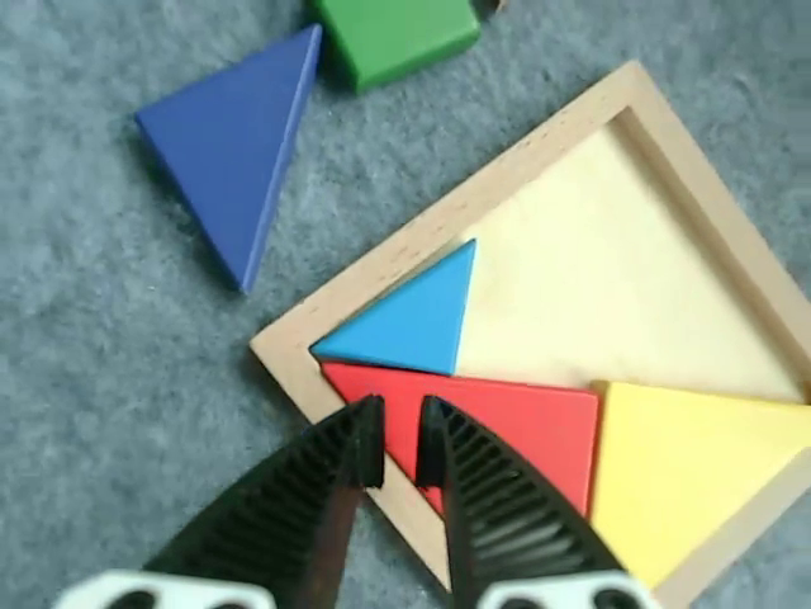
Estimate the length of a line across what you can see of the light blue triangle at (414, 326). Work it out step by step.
Physical span ≈ 2.4 cm
Opposite edges: (391, 292), (447, 375)
Span in the image = √((447 - 391)² + (375 - 292)²) = 100 px
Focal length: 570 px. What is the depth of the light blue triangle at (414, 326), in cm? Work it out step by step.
Depth = focal length · physical span / span in the image = 570 · 2.4 / 100 = 13.7 cm
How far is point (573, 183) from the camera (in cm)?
15.2
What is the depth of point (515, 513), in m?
0.090
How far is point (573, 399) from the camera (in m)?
0.142
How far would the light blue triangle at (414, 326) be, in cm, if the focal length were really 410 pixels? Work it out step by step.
Depth = focal length · physical span / span in the image = 410 · 2.4 / 100 = 9.8 cm
